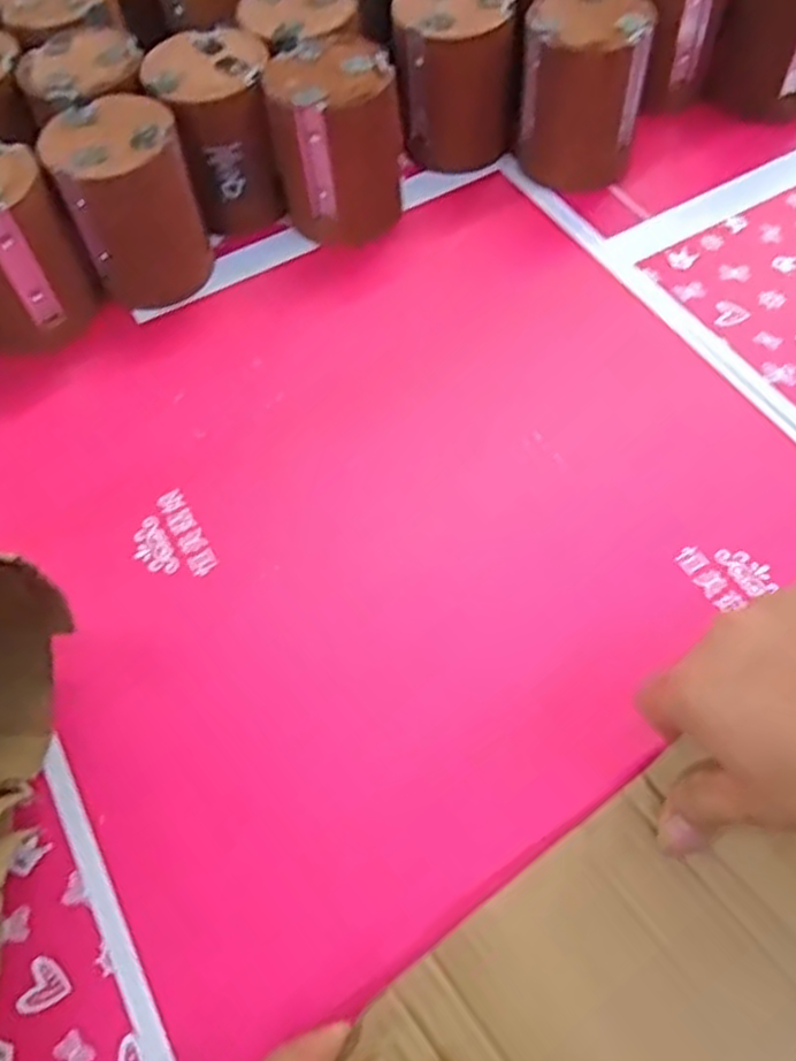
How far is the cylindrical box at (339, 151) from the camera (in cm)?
55.3
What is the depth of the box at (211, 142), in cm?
55.7
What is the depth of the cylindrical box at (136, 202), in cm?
52.6
